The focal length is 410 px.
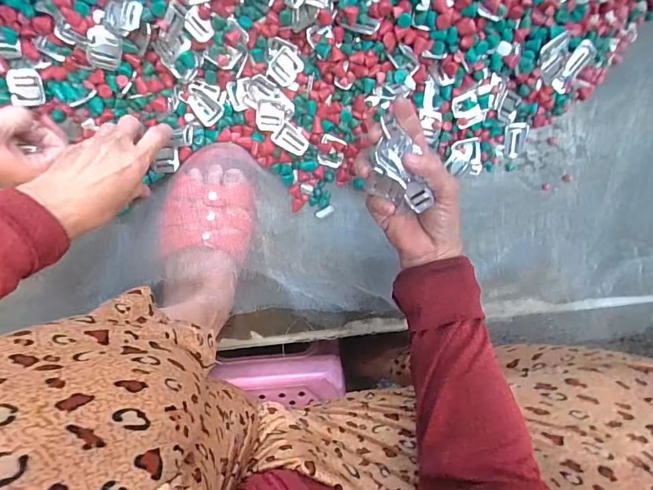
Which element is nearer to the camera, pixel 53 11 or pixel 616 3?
pixel 53 11

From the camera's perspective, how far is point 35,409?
12.7 cm

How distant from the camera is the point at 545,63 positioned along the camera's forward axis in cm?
45.4

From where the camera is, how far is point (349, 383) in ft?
2.19

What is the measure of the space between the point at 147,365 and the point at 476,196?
0.43 m

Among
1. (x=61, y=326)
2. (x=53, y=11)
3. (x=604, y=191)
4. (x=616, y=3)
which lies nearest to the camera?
(x=61, y=326)

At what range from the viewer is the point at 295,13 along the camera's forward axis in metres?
0.41

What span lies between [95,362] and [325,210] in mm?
342

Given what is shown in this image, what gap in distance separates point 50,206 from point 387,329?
0.39 m

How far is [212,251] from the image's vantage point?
0.42 m

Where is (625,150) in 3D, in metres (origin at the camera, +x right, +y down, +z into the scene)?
(0.364, -0.115, 0.493)

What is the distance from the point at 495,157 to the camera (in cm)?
49.5

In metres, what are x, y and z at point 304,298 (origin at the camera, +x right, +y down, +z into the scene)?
(-0.025, 0.062, 0.462)

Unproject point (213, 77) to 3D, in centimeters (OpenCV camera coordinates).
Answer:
(-12.2, -18.1, 43.9)

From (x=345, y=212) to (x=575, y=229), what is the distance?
0.997 feet

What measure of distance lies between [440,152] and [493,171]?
2.89 inches

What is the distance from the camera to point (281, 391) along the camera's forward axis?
519 mm

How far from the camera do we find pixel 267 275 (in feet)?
1.43

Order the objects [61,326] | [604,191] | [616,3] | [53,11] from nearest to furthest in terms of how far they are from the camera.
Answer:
[61,326]
[53,11]
[616,3]
[604,191]

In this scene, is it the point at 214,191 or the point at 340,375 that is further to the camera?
the point at 340,375

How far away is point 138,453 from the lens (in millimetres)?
145

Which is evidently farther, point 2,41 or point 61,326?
point 2,41

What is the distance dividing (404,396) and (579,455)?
0.16 metres
